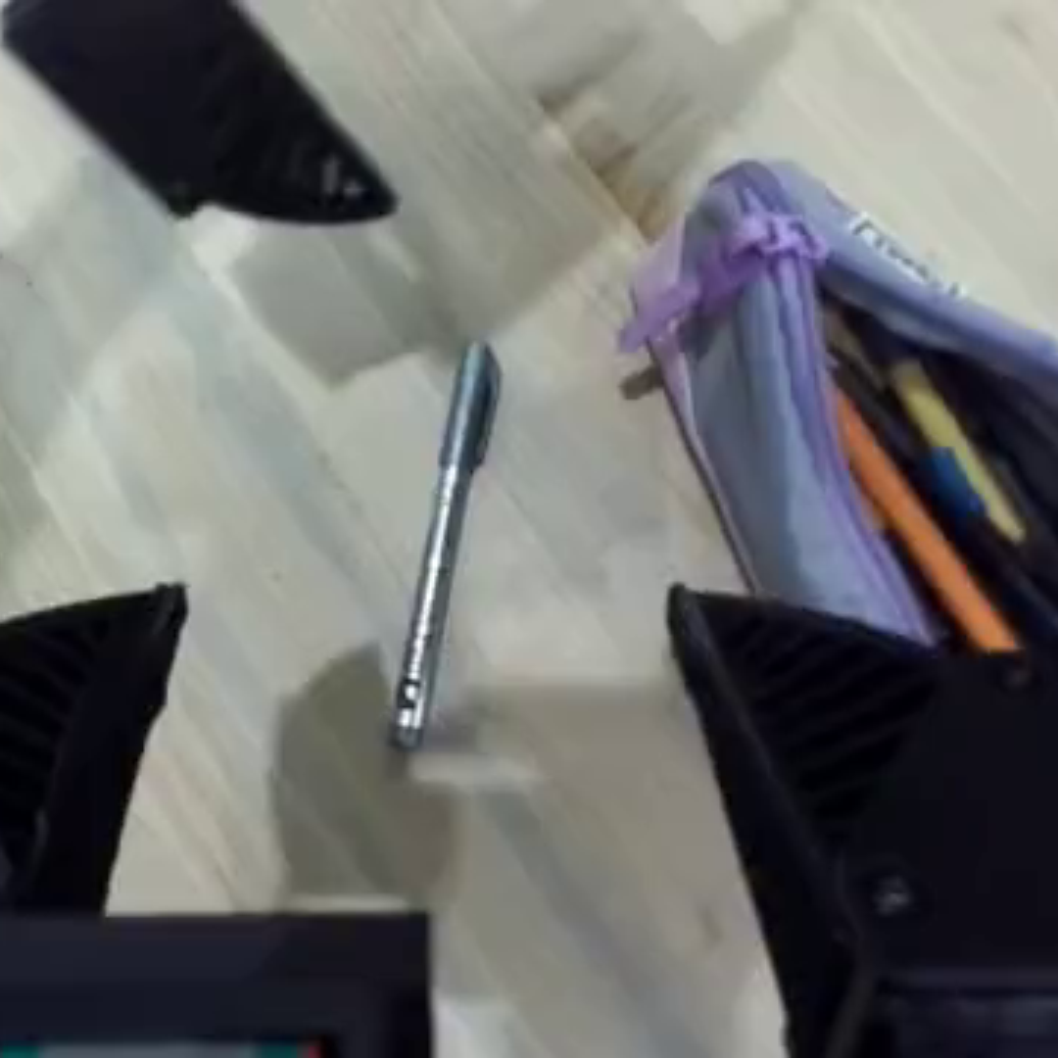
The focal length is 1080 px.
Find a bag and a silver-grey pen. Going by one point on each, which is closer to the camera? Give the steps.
Bag: at (771, 248), depth: about 28.4 cm
Silver-grey pen: at (477, 383), depth: about 37.8 cm
Depths: 28.4 < 37.8
Closer: bag
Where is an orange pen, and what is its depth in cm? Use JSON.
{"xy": [936, 556], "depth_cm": 31.9}
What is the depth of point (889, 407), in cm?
32.8
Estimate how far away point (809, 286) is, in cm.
28.1
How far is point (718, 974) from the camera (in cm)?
35.2
